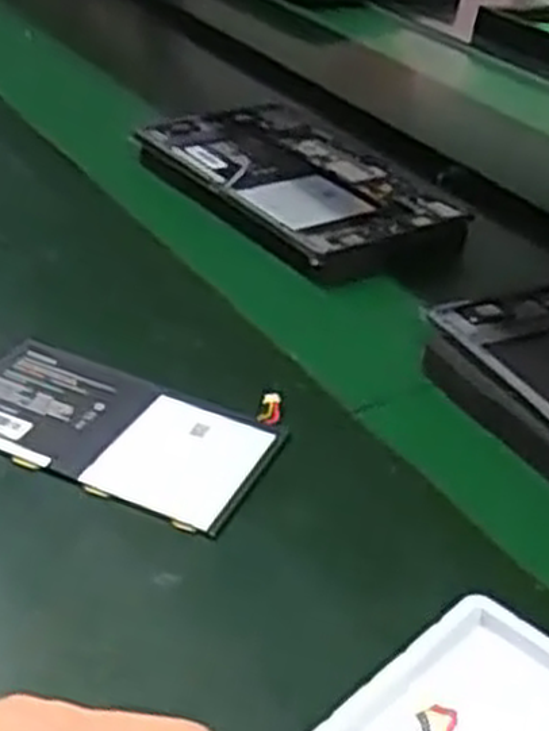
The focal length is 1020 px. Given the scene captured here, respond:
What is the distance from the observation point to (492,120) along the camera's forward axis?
1147 millimetres

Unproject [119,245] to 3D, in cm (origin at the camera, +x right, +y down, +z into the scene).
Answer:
(-11.5, -9.0, 75.3)

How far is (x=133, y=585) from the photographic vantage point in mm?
478

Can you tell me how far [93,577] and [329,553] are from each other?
0.365 ft

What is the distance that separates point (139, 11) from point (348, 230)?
780 millimetres

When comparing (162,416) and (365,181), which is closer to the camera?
(162,416)

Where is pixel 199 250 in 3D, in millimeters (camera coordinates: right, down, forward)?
(-58, -90, 792)

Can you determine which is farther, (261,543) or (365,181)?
(365,181)

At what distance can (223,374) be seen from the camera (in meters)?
0.604

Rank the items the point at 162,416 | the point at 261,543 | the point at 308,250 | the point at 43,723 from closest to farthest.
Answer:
the point at 43,723 < the point at 261,543 < the point at 162,416 < the point at 308,250

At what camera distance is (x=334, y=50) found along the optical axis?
1.334m

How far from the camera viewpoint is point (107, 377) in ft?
1.938

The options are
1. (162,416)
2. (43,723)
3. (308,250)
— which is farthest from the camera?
(308,250)

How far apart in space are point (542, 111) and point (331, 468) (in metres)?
0.883

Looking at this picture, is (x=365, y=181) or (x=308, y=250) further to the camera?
(x=365, y=181)

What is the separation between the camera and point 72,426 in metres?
0.551

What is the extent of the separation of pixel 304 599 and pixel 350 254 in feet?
1.024

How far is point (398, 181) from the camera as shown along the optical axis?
2.755 feet

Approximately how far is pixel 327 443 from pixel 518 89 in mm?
910

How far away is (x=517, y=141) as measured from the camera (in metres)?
1.127

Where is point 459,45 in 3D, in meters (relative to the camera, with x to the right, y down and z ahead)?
(0.249, -0.433, 1.354)

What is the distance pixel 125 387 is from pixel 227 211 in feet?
0.845

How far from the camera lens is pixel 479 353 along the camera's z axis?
2.067 feet
